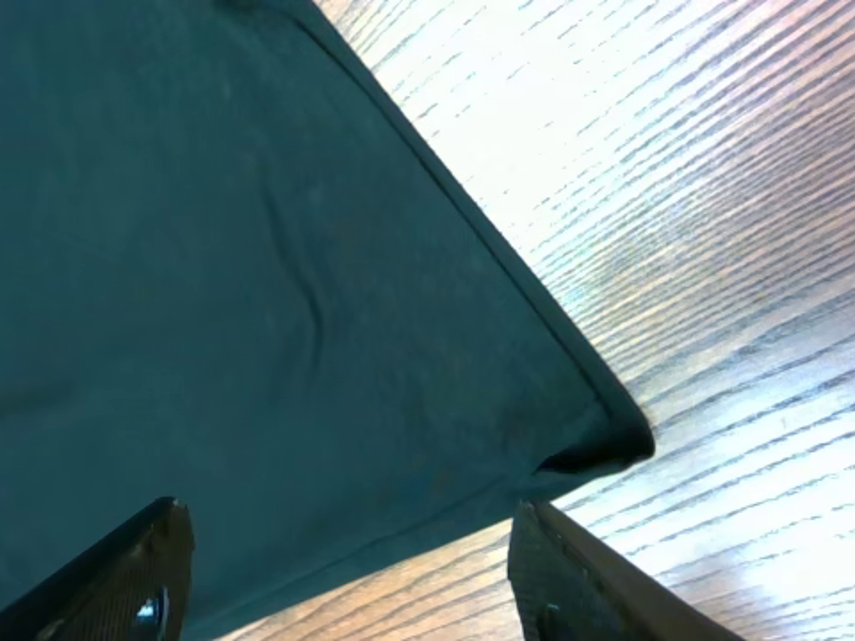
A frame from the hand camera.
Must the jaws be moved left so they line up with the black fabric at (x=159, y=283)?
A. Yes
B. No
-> A
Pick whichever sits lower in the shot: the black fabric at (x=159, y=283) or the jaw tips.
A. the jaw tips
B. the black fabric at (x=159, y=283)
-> A
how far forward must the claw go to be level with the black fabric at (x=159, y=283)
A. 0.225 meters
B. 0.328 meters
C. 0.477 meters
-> A
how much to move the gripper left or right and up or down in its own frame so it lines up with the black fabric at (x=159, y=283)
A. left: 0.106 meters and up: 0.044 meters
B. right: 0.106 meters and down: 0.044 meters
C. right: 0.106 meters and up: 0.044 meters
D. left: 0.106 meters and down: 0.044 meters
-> D
